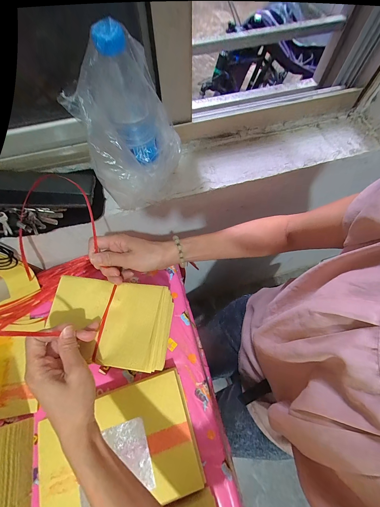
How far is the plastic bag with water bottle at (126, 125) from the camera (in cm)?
31.3
